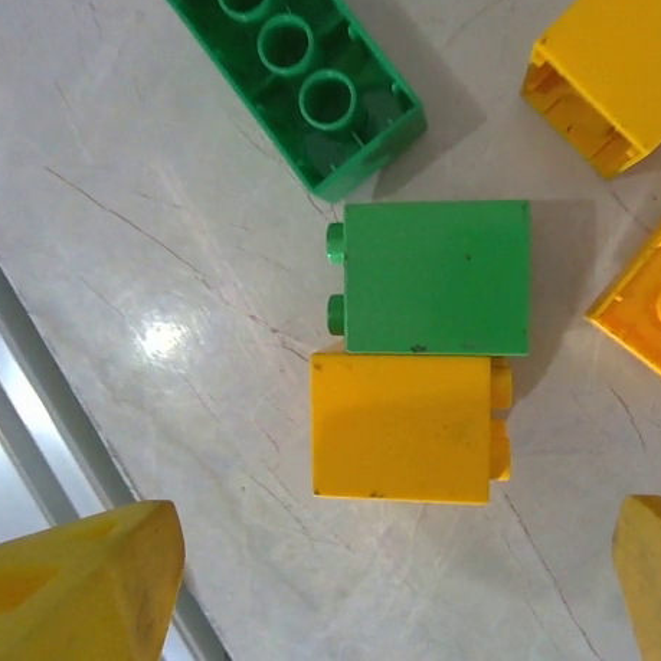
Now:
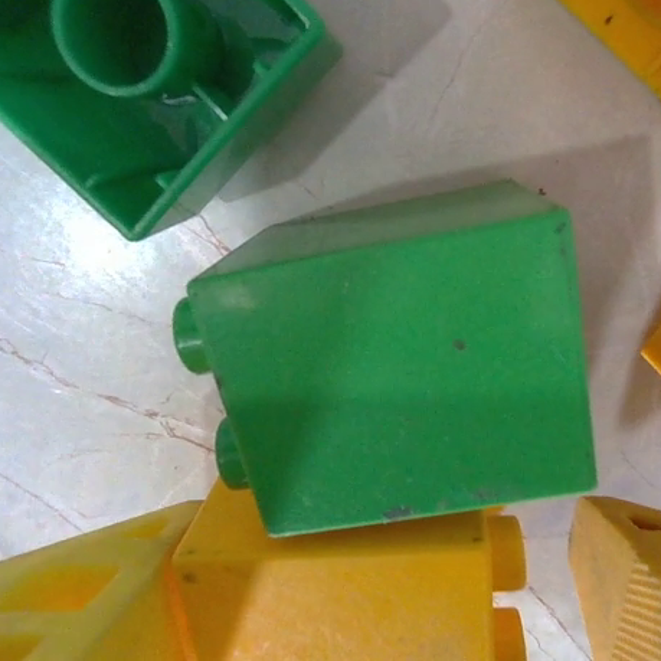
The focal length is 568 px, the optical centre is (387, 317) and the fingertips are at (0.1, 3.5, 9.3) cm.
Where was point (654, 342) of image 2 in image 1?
[590, 308]
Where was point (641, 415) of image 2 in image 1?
[587, 368]
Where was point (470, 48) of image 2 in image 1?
[495, 136]
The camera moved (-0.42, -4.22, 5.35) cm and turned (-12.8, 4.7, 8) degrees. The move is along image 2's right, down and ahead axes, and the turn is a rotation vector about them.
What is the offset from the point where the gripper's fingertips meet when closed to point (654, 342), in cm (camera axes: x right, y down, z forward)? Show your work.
Match in image 1: (590, 308)
Lens distortion: small
With the camera's turn undone = (590, 308) rotated by (12.8, -4.7, -8) degrees = (533, 155)
Disparity in y = 155 - 342 = -187 px
Pixels from centre = 155 - 317 = -162 px
Depth = (focal length × move down - pixels from centre × move ahead) / disparity = (568 × (-4.22) - (-162) × 5.35) / (-187) = (-2396.96 - (-866.7)) / (-187) = -1530.26 / (-187) = 8.2 cm
Right of the camera = (x - centre x) × depth / focal length = (654 - 387) × 8.2 / 568 = 3.9 cm
Down from the camera = (y - centre y) × depth / focal length = (342 - 317) × 8.2 / 568 = 0.4 cm
From the fingertips = (right, down, depth) - fingertips = (3.9, 0.4, 8.2) - (0.1, 3.5, 9.3) = (3.8, -3.1, -1.1) cm
Between the fingers? no
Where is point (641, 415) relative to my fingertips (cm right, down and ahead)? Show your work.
Match in image 1: (587, 368)
Lens distortion: small
With the camera's turn undone = (587, 368) rotated by (12.8, -4.7, -8) degrees = (534, 216)
Disparity in y = 216 - 415 = -199 px
Pixels from centre = 216 - 317 = -101 px
Depth = (focal length × move down - pixels from centre × move ahead) / disparity = (568 × (-4.22) - (-101) × 5.35) / (-199) = (-2396.96 - (-540.35)) / (-199) = -1856.61 / (-199) = 9.3 cm
Right of the camera = (x - centre x) × depth / focal length = (641 - 387) × 9.3 / 568 = 4.2 cm
Down from the camera = (y - centre y) × depth / focal length = (415 - 317) × 9.3 / 568 = 1.6 cm
From the fingertips = (right, down, depth) - fingertips = (4.2, 1.6, 9.3) - (0.1, 3.5, 9.3) = (4.1, -1.9, 0.0) cm
Between the fingers? maybe
